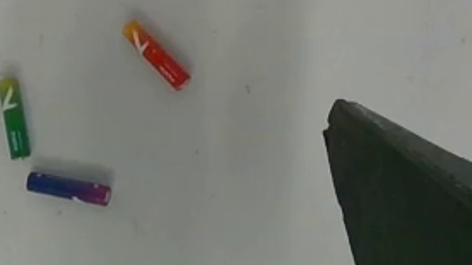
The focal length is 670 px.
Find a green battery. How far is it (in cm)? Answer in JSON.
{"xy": [11, 88], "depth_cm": 35.7}
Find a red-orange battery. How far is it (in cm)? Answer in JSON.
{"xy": [139, 36], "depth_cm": 34.2}
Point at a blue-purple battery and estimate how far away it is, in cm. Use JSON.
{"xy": [55, 185], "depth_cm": 34.0}
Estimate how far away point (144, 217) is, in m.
0.333
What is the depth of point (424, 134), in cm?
30.8
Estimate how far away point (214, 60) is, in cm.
33.8
